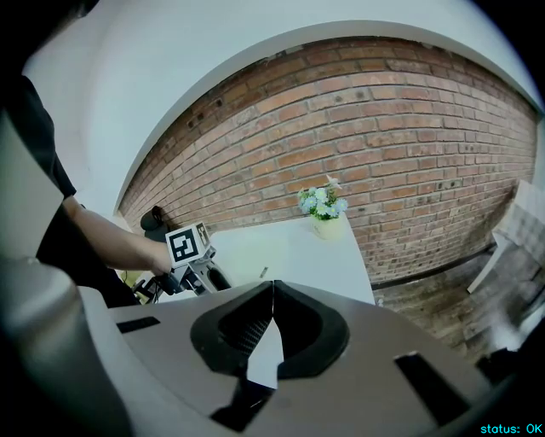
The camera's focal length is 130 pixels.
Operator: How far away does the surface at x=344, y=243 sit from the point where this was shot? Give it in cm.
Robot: 39.4 centimeters.
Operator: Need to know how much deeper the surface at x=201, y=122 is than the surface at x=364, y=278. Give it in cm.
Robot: 22.1 centimeters.
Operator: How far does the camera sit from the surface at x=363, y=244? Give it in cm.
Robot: 61.3 centimeters.
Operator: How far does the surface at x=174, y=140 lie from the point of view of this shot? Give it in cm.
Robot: 56.3 centimeters.
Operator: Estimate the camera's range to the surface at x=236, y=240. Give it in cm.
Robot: 66.3 centimeters.
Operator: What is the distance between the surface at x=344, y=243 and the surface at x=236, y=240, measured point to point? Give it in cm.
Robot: 50.8 centimeters.
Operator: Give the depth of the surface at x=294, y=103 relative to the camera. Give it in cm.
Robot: 38.4 centimeters.
